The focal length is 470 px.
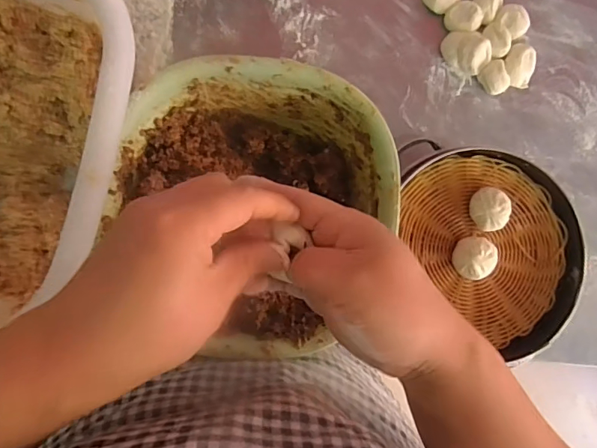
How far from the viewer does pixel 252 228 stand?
27.1 cm

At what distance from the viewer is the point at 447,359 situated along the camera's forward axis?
0.245 meters

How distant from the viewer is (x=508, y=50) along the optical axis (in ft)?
1.563

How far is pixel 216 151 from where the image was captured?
421 mm

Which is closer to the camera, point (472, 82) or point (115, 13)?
point (115, 13)

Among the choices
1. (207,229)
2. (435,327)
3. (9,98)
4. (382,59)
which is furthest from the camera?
(382,59)

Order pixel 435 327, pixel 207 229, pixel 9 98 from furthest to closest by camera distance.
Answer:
pixel 9 98 > pixel 435 327 > pixel 207 229

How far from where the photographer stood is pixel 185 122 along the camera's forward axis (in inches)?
16.18

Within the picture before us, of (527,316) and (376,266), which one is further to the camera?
(527,316)

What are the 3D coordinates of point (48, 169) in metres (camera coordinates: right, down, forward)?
(-0.226, -0.050, 0.434)

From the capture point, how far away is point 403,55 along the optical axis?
0.483 metres

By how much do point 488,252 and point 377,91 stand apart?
200mm

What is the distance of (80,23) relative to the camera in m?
0.380

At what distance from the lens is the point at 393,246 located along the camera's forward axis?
0.248 metres

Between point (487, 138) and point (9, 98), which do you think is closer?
point (9, 98)

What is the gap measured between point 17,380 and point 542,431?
26.1 centimetres

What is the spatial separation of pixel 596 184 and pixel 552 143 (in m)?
0.067

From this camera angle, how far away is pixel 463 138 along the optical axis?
1.592 feet

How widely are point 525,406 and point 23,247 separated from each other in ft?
1.281

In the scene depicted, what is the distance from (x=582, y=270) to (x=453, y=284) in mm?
114

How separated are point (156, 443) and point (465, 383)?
6.08 inches

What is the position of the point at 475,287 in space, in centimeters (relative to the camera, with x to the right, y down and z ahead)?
(16.2, 5.7, 43.1)

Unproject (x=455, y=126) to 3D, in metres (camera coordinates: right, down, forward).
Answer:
(0.166, -0.103, 0.485)
